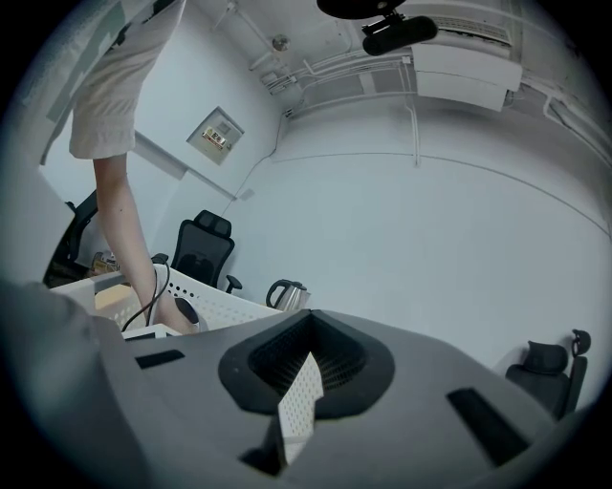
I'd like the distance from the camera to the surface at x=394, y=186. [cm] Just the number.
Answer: 81.3
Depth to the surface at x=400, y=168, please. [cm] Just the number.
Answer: 82.5
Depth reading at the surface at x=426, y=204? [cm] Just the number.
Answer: 68.4
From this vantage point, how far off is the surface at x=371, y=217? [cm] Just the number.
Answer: 83.3
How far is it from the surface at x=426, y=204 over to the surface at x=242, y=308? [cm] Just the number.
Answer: 98.1
